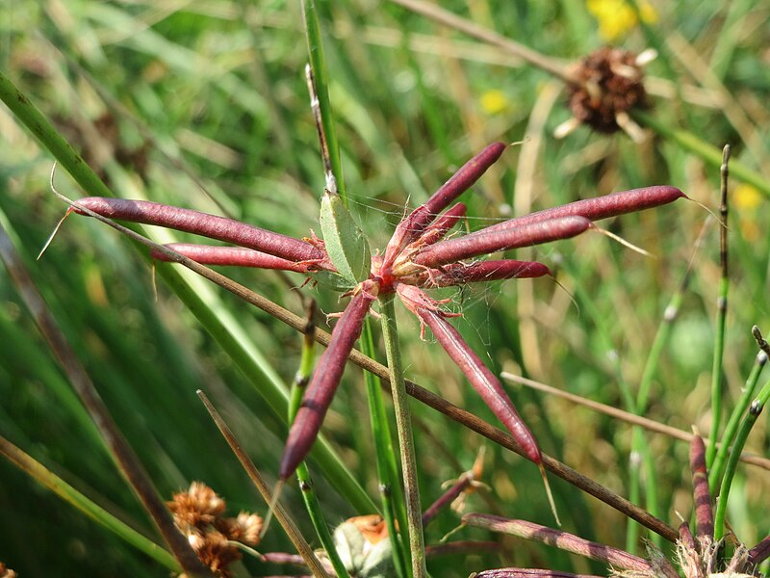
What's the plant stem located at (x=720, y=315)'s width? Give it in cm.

0.1

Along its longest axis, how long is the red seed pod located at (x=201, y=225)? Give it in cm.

2.3

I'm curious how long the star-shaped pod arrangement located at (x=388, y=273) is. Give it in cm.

5.5

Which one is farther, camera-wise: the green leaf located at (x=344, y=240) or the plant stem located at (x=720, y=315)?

plant stem

